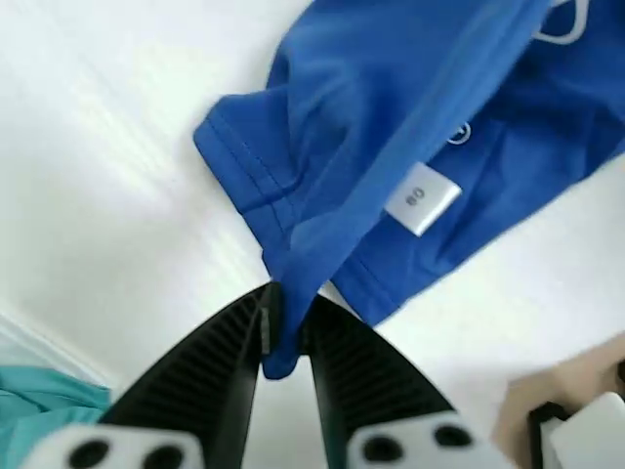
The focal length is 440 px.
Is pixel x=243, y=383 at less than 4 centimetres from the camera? no
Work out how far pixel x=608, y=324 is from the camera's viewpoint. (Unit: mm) ~228 millimetres
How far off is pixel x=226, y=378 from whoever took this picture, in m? ~0.093 metres
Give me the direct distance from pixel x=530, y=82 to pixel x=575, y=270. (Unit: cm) ~9.5 centimetres
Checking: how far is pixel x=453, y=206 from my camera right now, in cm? ~21.6 centimetres
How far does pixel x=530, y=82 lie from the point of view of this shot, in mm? ~194 millimetres
